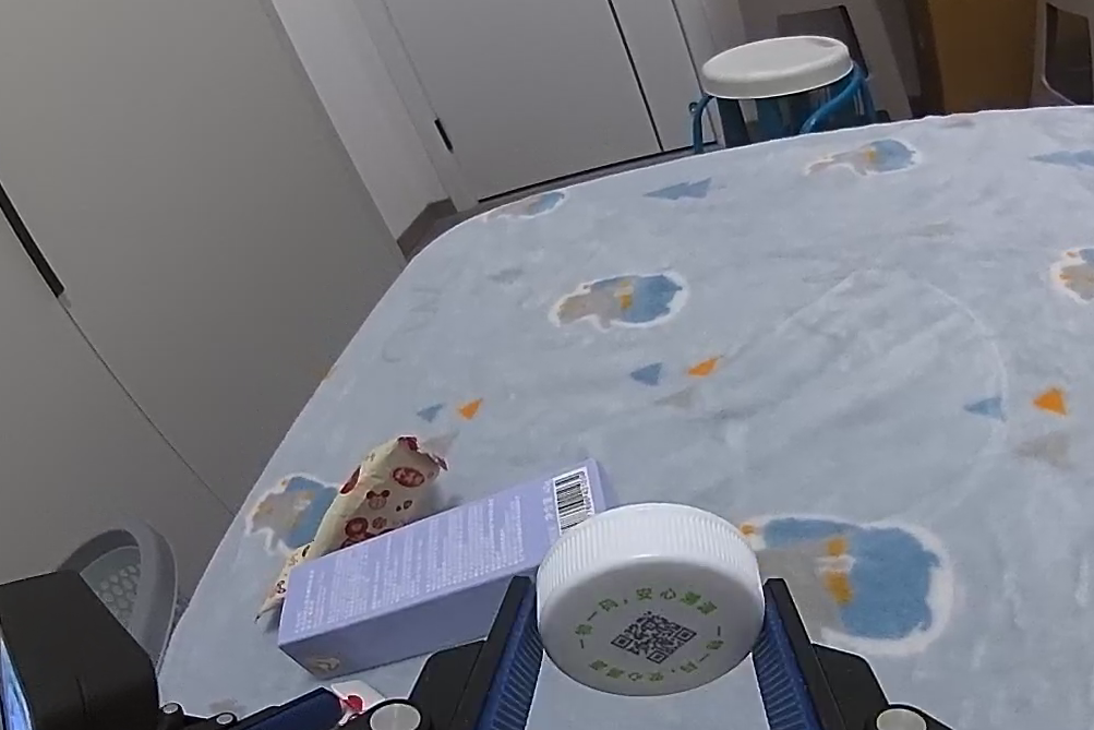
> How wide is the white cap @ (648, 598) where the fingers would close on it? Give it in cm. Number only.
3.6
